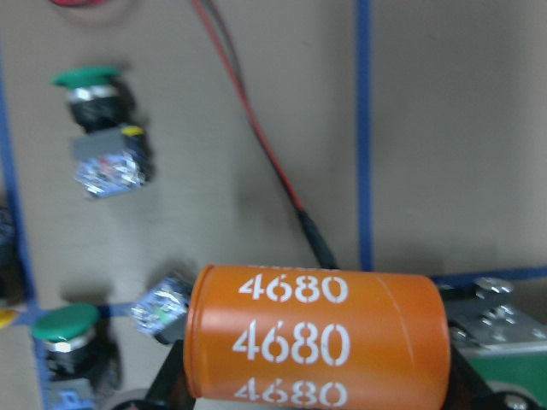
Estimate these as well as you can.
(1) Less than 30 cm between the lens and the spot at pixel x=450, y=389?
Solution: Yep
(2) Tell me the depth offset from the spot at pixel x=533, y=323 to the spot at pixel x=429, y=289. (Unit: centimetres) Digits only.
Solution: -12.1
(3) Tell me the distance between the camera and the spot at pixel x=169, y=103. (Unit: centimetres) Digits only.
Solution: 26.4
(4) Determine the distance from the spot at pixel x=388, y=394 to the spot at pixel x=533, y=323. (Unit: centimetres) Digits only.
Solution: 18.8
